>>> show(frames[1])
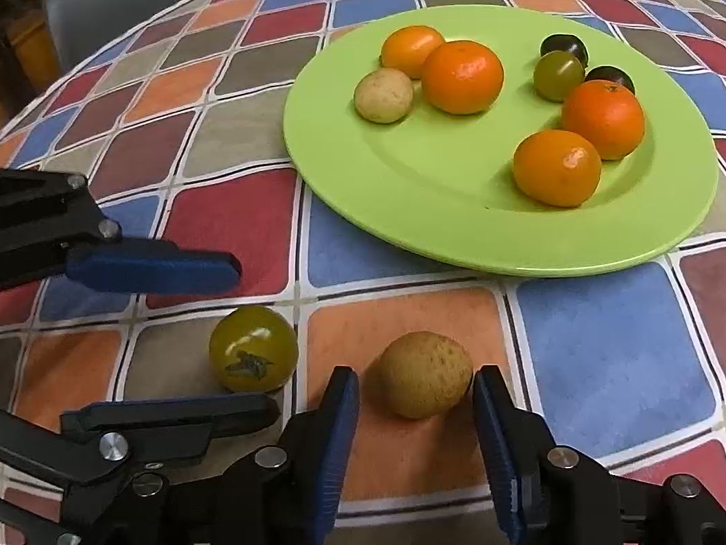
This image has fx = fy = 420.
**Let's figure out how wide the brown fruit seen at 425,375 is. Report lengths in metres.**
roughly 0.029 metres

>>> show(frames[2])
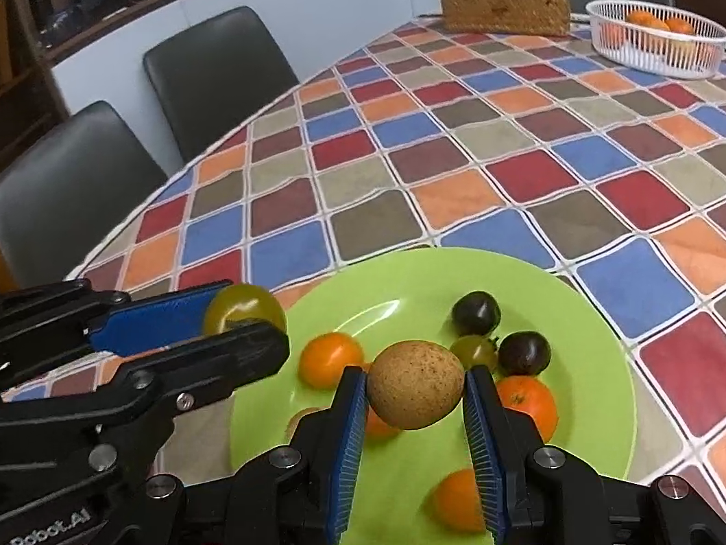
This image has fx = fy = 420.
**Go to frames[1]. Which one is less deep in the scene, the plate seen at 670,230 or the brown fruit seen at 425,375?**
Looks like the brown fruit.

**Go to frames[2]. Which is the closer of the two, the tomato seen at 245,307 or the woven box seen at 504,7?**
The tomato is closer.

